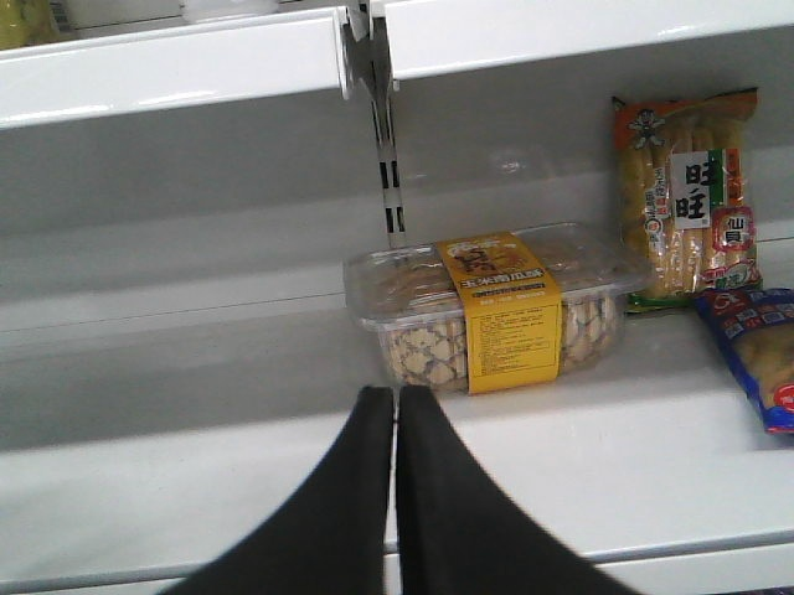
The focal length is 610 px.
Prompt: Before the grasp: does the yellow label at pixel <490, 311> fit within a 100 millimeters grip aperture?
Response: Yes

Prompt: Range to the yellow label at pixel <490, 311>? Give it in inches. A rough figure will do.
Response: 18 inches

